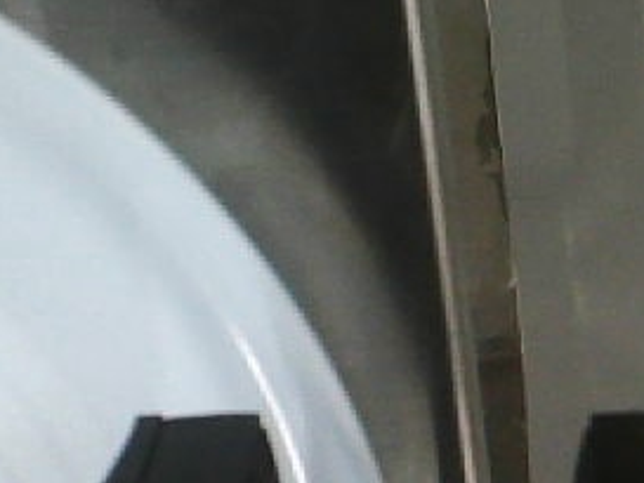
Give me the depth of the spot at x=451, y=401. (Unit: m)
roughly 0.15 m
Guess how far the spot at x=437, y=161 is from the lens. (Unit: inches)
roughly 5 in
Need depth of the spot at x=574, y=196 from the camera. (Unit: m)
roughly 0.92 m
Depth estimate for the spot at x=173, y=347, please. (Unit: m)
roughly 0.15 m
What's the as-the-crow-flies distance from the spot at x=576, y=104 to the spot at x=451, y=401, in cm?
roughly 79 cm
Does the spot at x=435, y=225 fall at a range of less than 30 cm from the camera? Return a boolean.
true
